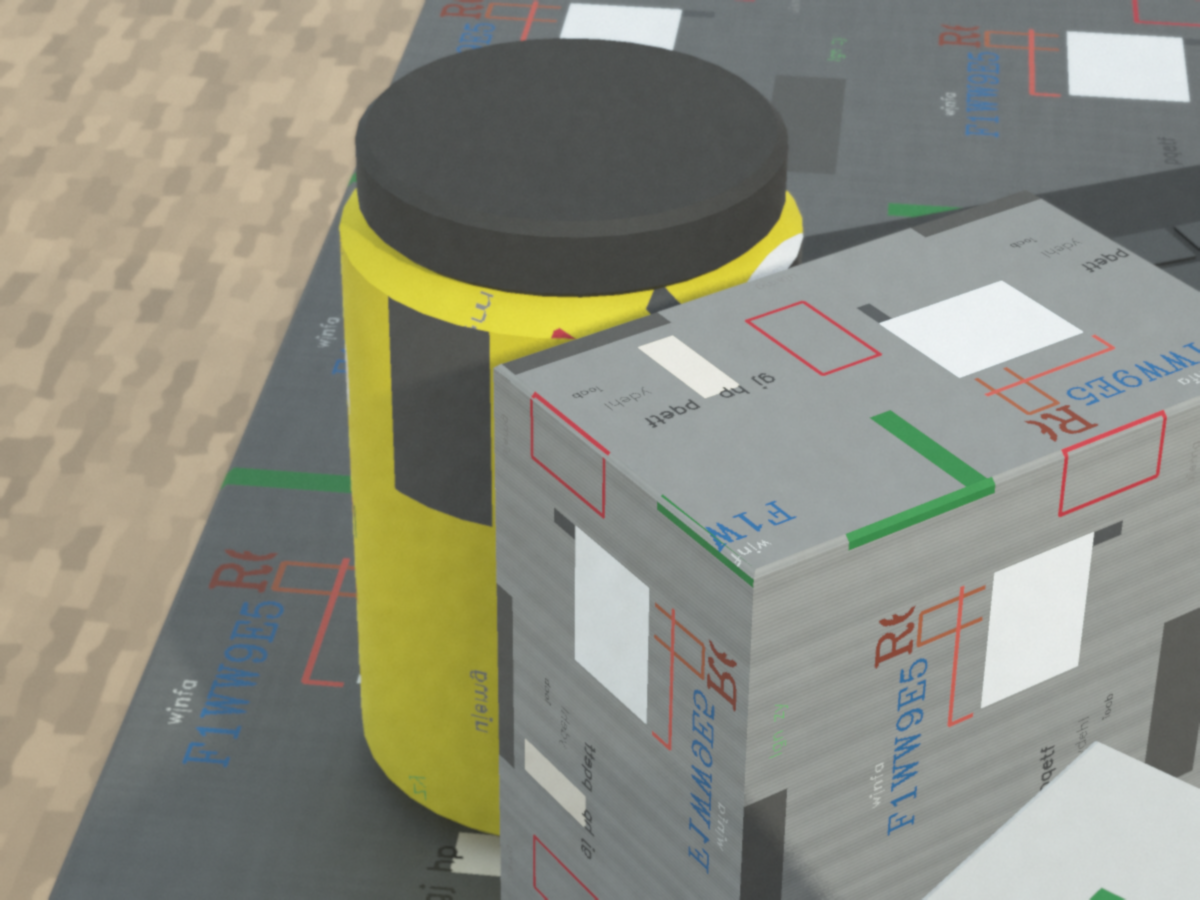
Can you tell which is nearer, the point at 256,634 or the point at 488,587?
the point at 488,587

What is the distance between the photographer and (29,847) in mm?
2007

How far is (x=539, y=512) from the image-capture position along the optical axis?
1.309ft

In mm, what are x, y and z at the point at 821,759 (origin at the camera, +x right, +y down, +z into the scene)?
(29, 41, 380)

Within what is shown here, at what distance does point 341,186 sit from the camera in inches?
112.00

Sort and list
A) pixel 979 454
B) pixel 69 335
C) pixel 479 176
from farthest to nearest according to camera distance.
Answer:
pixel 69 335 → pixel 479 176 → pixel 979 454

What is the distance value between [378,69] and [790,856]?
8.981 ft

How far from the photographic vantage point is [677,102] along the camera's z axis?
1.741 ft

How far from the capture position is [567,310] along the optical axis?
0.50 meters

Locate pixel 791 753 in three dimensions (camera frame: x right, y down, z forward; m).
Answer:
(0.025, 0.039, 0.376)

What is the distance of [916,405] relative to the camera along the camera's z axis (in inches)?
15.30

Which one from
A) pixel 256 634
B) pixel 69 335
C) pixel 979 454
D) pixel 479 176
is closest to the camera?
pixel 979 454

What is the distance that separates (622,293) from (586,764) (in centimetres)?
11.5

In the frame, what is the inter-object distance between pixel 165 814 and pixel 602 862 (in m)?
0.18

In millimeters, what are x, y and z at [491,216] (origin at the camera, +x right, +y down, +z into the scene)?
(-19, -40, 494)

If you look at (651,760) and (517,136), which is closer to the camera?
(651,760)

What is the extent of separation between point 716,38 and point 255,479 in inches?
10.79

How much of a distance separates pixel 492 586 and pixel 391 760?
6.0cm

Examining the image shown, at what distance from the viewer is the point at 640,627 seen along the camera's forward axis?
1.260 ft

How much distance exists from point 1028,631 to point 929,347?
0.137 ft

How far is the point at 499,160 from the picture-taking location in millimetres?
510

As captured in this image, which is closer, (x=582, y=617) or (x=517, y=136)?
(x=582, y=617)

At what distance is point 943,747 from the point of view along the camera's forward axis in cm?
39.4
